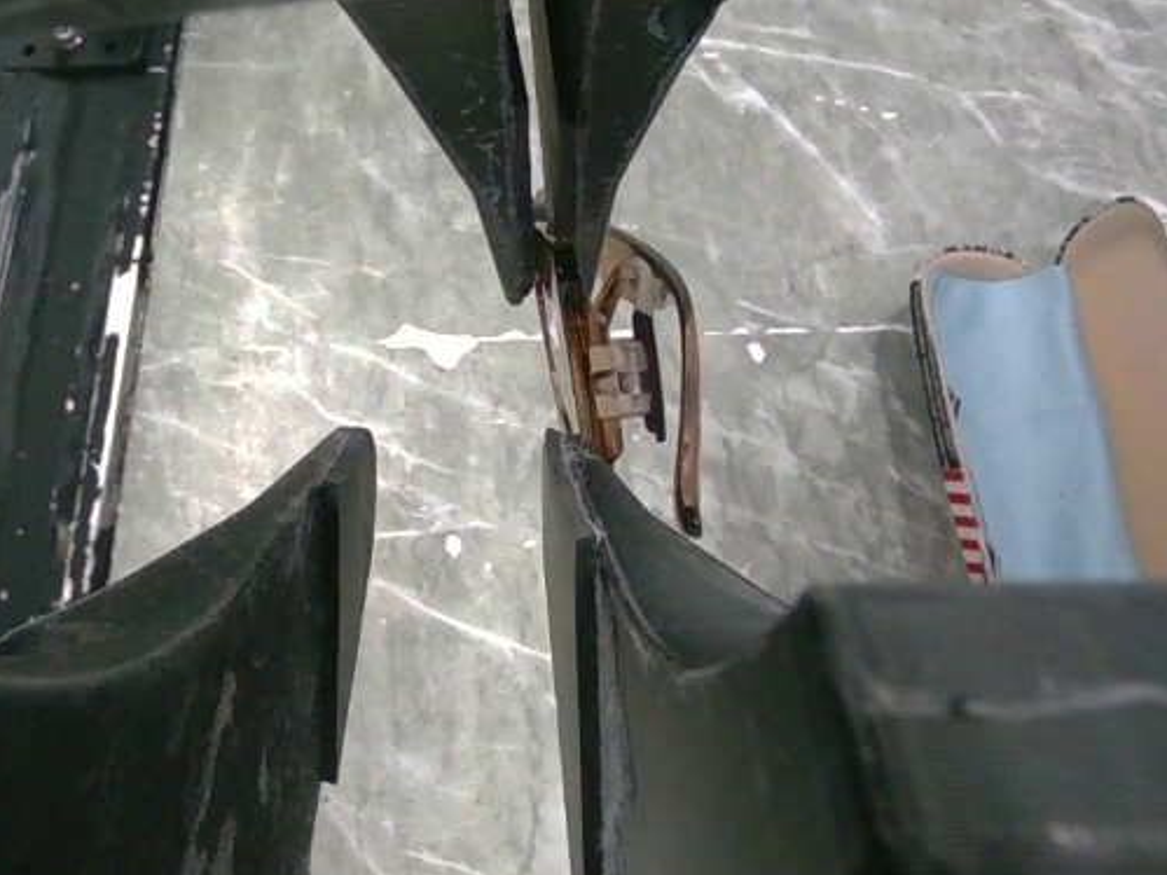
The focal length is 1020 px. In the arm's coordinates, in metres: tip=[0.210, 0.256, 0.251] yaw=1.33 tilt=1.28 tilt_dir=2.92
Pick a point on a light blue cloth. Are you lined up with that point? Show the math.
Light blue cloth: at (1006, 321)
Where the gripper would land if lowered vertically: (526, 643)
Gap right in the image ~ 0.187 m
Gap up in the image ~ 0.116 m
Image right, in the arm's axes = (cos(yaw), sin(yaw)) = (cos(1.33), sin(1.33)) = (0.238, 0.971)
Image up, in the arm's axes = (-sin(yaw), cos(yaw)) = (-0.971, 0.238)
Move = gap right * image right + gap up * image up = 0.187 * (0.238, 0.971) + 0.116 * (-0.971, 0.238) = (-0.068, 0.209) m
Goal = tip + move = (0.210, 0.256) + (-0.068, 0.209) = (0.142, 0.465) m
Distance to move = sqrt((-0.068)**2 + 0.209**2) = 0.220 m
Lined up (within 0.02 m)? 0.220 >= 0.02, so no
